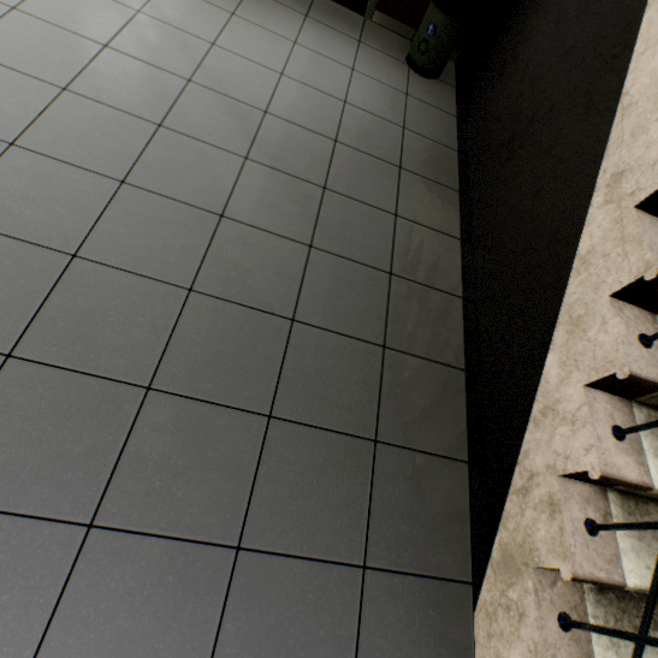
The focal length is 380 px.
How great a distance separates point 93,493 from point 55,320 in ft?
2.32

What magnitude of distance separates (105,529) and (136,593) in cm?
23

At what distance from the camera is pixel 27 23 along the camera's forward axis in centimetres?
232

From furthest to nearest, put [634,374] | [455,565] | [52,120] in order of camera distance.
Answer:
[52,120], [455,565], [634,374]

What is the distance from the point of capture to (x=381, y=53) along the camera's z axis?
3.49 meters

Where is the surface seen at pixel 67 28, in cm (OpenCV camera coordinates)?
(-157, -182, 240)

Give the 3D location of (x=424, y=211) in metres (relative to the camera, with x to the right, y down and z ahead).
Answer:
(0.67, -0.82, 2.65)

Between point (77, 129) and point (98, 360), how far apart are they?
1.33 m

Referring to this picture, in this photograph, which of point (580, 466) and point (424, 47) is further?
point (424, 47)

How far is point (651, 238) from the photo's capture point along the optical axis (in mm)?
1289

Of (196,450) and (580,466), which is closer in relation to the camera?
(580,466)

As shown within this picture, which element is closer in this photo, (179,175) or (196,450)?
(196,450)

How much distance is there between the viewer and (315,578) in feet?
4.79

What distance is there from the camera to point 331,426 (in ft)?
5.73

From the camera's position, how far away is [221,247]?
2.01m

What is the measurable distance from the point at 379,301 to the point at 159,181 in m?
1.34

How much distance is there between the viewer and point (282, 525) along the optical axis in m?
1.51

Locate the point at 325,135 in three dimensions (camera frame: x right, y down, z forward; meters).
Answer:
(-0.02, -1.36, 2.69)

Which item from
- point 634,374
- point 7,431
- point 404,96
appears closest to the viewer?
point 634,374

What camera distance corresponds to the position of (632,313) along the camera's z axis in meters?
1.35

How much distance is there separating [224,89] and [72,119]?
37.5 inches

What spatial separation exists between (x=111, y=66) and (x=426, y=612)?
10.8ft

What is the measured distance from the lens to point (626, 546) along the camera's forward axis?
1.31m
